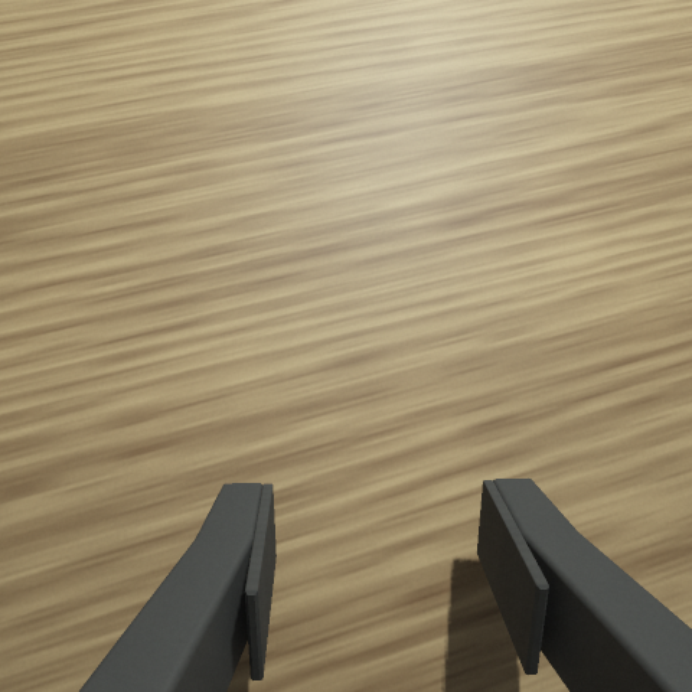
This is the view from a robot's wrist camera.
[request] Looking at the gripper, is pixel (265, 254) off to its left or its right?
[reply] left
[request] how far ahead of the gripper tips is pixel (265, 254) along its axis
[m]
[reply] 0.040
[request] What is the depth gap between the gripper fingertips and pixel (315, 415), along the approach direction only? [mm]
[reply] 18
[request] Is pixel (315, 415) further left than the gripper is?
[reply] yes
